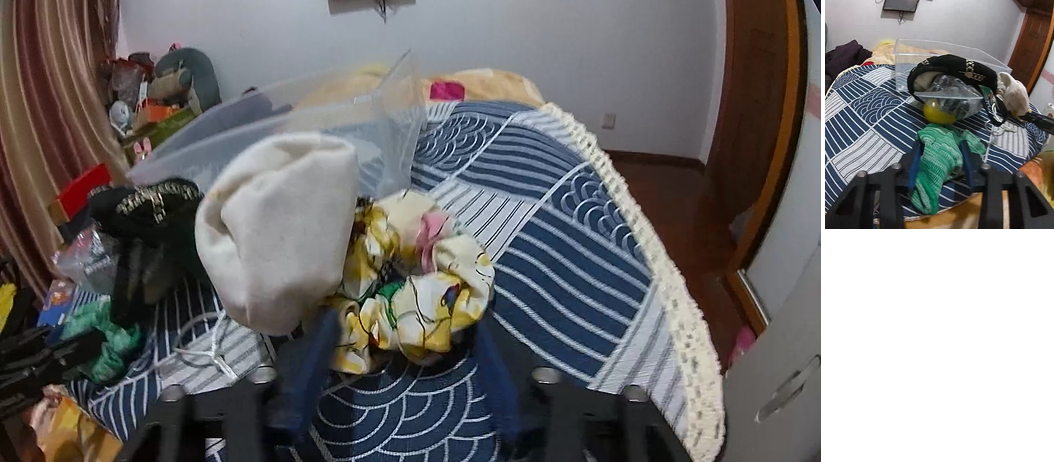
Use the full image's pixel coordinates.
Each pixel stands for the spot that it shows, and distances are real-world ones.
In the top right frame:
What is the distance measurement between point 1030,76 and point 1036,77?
2.456 feet

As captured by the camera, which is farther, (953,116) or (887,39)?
(887,39)

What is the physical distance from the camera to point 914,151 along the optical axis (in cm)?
9.5

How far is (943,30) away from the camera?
1324 millimetres

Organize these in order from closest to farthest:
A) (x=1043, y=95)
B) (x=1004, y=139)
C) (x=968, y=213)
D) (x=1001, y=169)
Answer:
1. (x=968, y=213)
2. (x=1001, y=169)
3. (x=1004, y=139)
4. (x=1043, y=95)

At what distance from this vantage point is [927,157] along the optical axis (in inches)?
3.76

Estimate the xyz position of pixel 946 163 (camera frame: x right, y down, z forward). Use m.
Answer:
(0.005, 0.040, 0.094)

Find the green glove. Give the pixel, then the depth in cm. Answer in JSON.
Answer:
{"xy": [939, 161], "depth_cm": 9.3}

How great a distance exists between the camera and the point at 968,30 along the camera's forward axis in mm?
1415

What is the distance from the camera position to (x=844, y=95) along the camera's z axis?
0.565ft

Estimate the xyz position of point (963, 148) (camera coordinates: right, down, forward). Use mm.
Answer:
(21, 31, 105)

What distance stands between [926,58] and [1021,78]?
223.4cm

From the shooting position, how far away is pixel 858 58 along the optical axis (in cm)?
50.2

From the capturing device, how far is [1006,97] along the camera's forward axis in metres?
0.189

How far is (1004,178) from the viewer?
0.066 metres

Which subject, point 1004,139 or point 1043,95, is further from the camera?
point 1043,95

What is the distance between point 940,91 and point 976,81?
0.043m

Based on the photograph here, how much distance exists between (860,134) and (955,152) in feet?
0.386
